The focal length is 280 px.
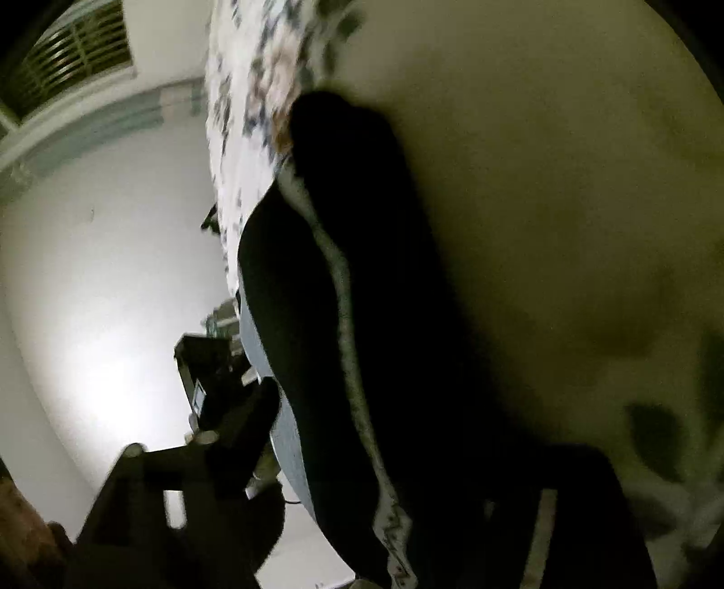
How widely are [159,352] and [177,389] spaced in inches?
12.62

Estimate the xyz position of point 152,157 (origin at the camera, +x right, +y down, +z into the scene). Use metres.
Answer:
(-1.590, -1.165, 1.499)

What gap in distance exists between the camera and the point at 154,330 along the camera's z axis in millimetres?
1640

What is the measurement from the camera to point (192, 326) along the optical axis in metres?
1.745

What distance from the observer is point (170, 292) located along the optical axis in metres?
1.679

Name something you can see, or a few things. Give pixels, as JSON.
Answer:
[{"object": "pale floor", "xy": [89, 295]}]

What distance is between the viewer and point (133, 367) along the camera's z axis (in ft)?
5.137

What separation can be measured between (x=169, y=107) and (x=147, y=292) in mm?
1355

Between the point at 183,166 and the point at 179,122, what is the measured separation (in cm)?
41.0

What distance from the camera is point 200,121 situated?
1.601 m

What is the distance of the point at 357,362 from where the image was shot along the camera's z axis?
0.090 meters

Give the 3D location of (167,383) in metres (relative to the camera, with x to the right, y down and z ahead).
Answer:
(-1.421, 0.557, 1.692)

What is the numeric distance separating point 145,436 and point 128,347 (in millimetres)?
752

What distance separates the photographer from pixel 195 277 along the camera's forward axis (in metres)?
1.745

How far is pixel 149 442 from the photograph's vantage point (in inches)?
64.22
